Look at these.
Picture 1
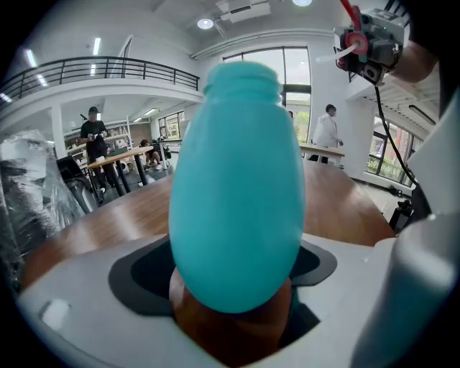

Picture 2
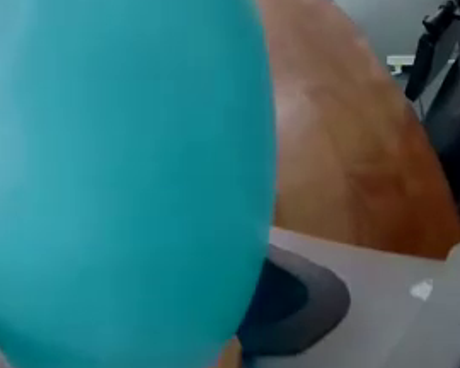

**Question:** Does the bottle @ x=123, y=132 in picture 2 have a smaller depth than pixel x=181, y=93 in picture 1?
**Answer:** yes

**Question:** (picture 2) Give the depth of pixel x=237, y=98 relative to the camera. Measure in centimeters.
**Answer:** approx. 6.0cm

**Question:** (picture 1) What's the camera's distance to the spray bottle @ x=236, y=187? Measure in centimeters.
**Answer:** approx. 5.4cm

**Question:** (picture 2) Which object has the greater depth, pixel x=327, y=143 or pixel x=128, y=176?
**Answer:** pixel x=327, y=143

